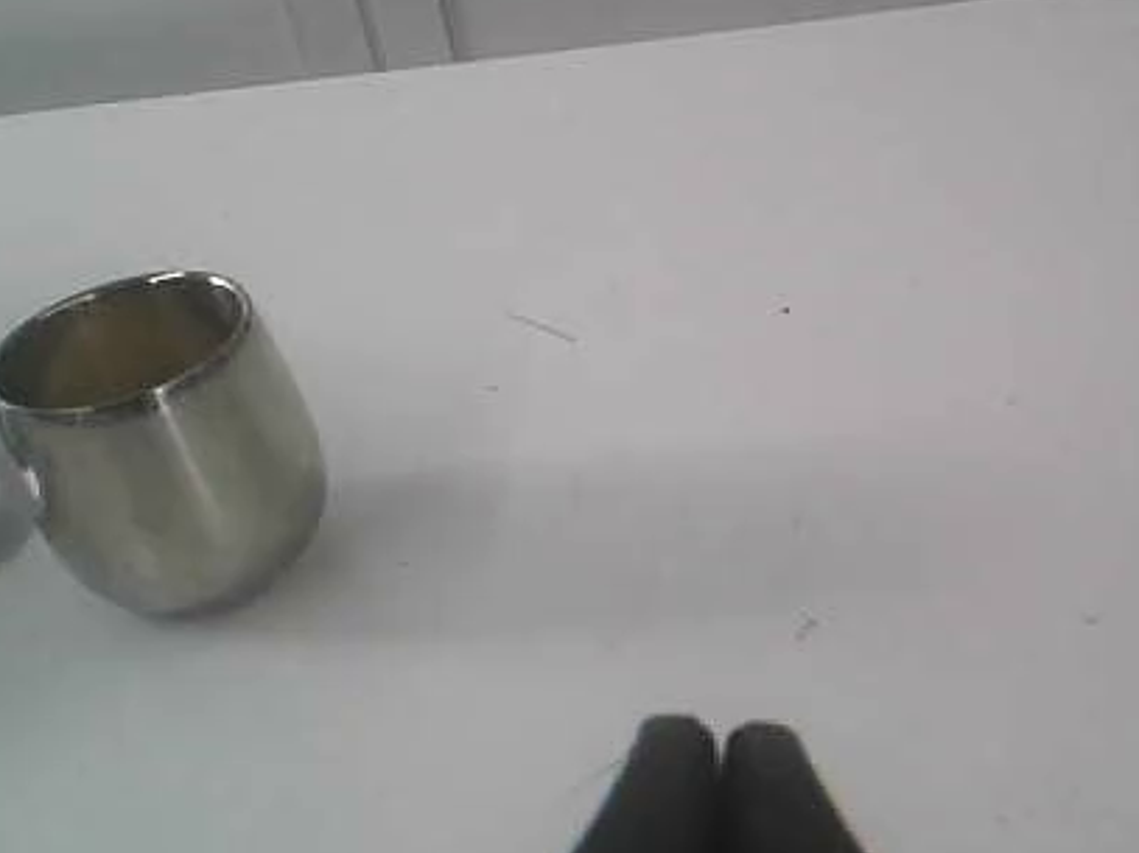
Operator: How much distance separates the camera from the small steel cup seen at (158,432) in m?
Robot: Approximately 0.339 metres.
Operator: How long would the small steel cup seen at (158,432) be if I held it up to a ruler in m?
Robot: It's 0.095 metres long.
